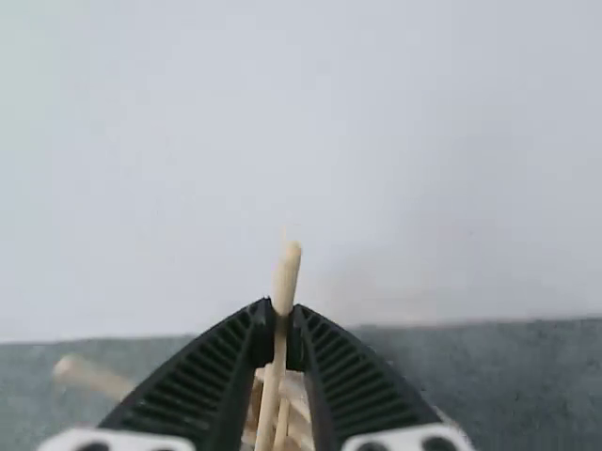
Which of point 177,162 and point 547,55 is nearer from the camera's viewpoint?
point 547,55

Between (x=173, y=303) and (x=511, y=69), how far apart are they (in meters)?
0.35

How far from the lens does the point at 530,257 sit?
347mm

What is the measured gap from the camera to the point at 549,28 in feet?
0.77

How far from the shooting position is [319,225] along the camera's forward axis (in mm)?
346

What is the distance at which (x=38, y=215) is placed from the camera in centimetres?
36.8

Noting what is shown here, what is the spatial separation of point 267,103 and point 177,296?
23.0 cm

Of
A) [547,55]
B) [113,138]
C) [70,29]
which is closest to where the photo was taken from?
[547,55]

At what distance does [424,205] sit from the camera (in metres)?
0.32

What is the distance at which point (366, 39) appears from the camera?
249 mm

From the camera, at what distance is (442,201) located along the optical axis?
32.0cm

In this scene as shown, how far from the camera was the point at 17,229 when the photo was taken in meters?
0.38

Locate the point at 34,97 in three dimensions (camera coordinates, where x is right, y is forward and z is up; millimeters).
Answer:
(-192, 295, 89)

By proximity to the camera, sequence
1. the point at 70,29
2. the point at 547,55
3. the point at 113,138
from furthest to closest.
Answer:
the point at 113,138, the point at 70,29, the point at 547,55

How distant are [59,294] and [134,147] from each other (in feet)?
0.72

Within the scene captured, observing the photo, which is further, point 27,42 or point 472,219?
point 472,219

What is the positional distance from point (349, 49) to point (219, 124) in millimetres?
102

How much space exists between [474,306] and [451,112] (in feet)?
0.65

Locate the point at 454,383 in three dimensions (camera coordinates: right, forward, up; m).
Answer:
(0.127, 0.372, -0.138)

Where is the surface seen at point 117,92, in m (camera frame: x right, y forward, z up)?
(-0.130, 0.288, 0.090)

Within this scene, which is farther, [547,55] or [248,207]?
[248,207]

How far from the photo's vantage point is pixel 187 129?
0.30 meters

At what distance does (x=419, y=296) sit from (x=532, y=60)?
0.713ft
